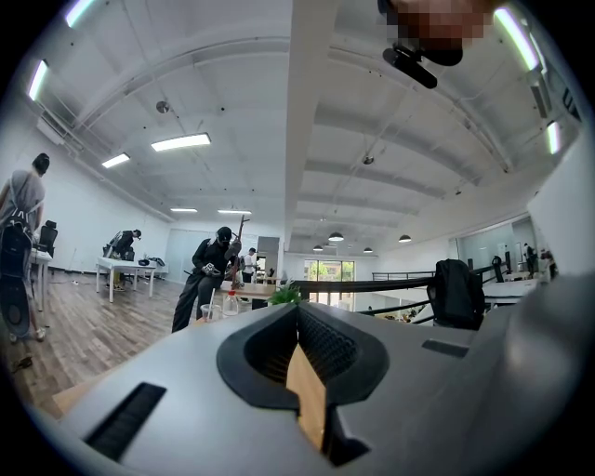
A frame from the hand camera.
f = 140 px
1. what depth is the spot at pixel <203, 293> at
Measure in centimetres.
132.7 centimetres.
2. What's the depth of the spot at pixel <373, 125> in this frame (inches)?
76.6 inches.
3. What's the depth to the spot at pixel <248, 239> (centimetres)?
525.4 centimetres.
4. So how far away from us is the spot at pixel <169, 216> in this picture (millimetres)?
4670 millimetres.
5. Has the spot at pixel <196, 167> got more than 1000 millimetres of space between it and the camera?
Yes.
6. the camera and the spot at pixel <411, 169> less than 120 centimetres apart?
No.
